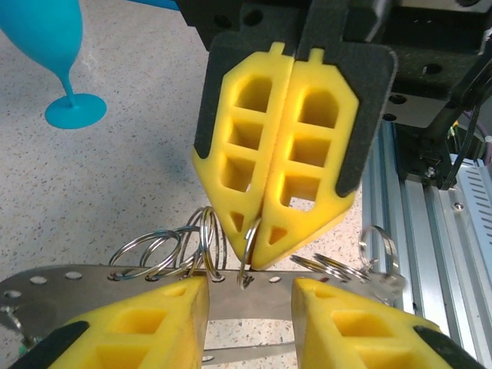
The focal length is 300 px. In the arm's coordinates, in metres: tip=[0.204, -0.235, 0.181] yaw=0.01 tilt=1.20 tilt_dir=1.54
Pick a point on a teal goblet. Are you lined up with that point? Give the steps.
Teal goblet: pixel (54, 46)
Spot straight below the gripper: (246, 307)
Error right in the picture ≈ -0.199 m
Error up in the picture ≈ 0.271 m
Picture right, in the arm's axes = (cos(yaw), sin(yaw)) = (cos(0.01), sin(0.01)) = (1.000, 0.010)
Picture up, in the arm's axes = (-sin(yaw), cos(yaw)) = (-0.010, 1.000)
Move = error right × picture right + error up × picture up = -0.199 × (1.000, 0.010) + 0.271 × (-0.010, 1.000) = (-0.202, 0.269) m
New position = tip + move = (0.204, -0.235) + (-0.202, 0.269) = (0.002, 0.034) m
Distance to move = √((-0.202)² + 0.269²) = 0.336 m
Lined up (within 0.02 m)? 0.336 ≥ 0.02, so no
